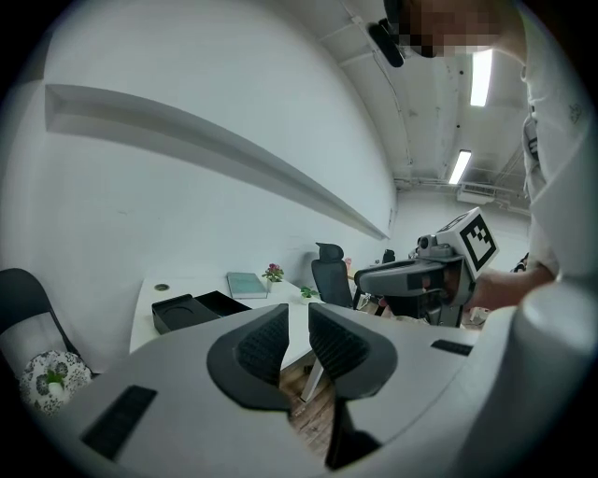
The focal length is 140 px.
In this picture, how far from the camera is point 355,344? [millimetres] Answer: Its depth is about 62 millimetres.
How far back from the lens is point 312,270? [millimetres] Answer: It's roughly 996 millimetres from the lens.
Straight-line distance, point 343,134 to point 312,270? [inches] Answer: approx 51.8 inches
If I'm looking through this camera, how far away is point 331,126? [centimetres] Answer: It's roughly 102.9 centimetres from the lens.
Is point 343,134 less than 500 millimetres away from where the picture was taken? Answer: No
